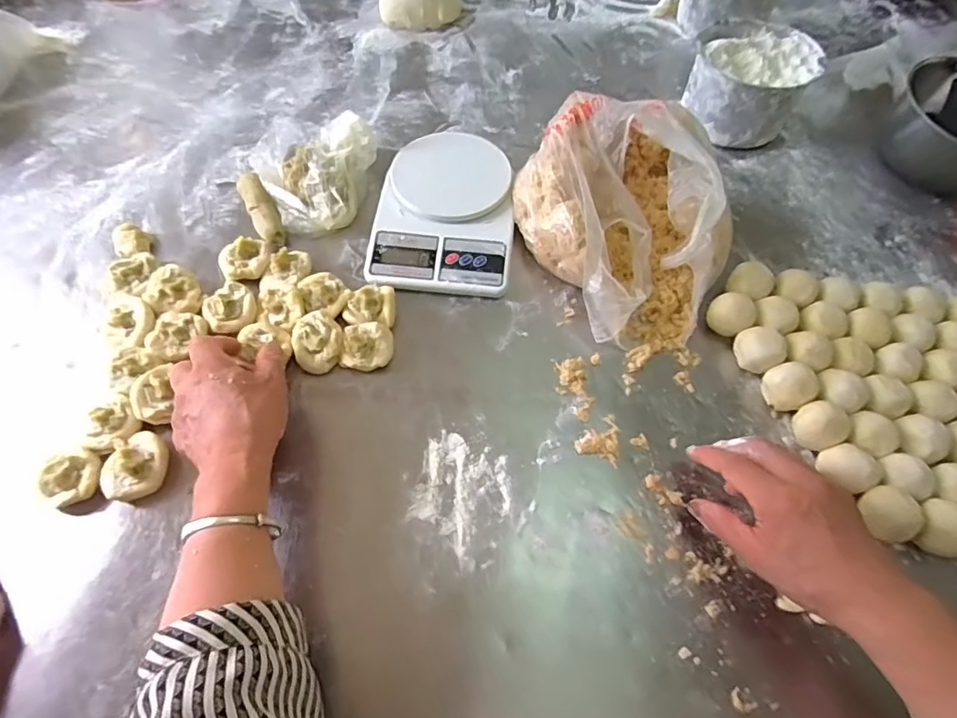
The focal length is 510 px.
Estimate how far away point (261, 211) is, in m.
0.560
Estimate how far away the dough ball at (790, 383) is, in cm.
48.3
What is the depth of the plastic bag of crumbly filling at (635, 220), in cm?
53.0
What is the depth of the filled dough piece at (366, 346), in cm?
49.9
